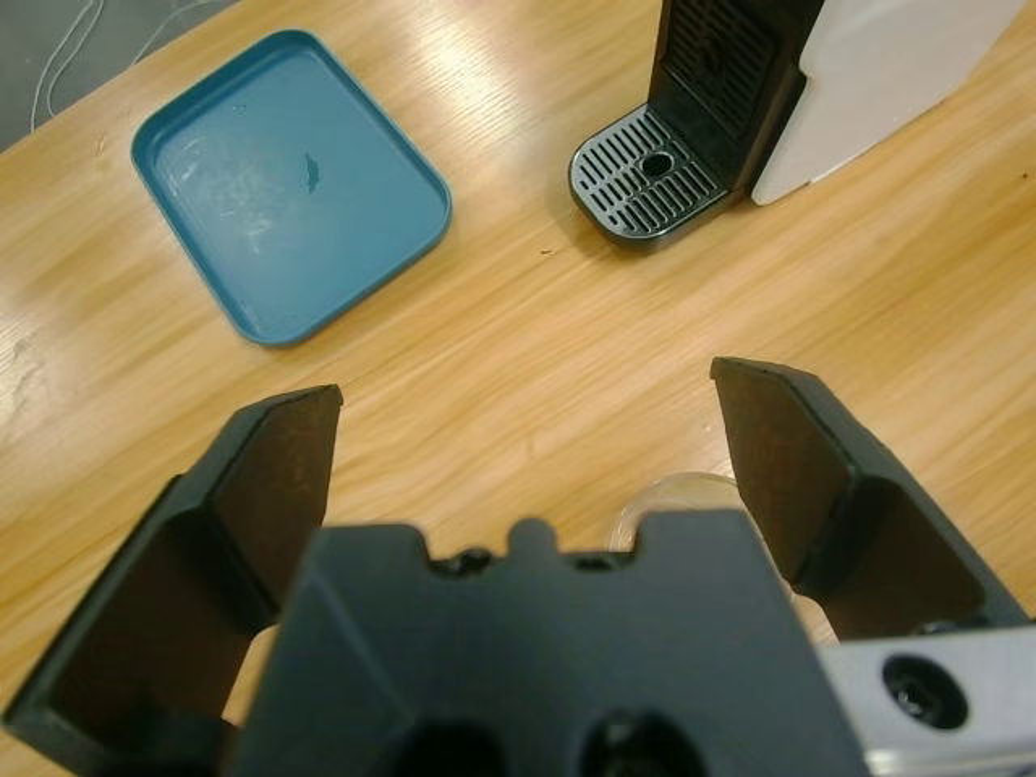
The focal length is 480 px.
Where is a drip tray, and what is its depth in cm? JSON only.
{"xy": [638, 182], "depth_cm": 29.8}
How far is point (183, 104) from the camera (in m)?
0.37
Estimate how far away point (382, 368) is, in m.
0.31
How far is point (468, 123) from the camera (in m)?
0.35
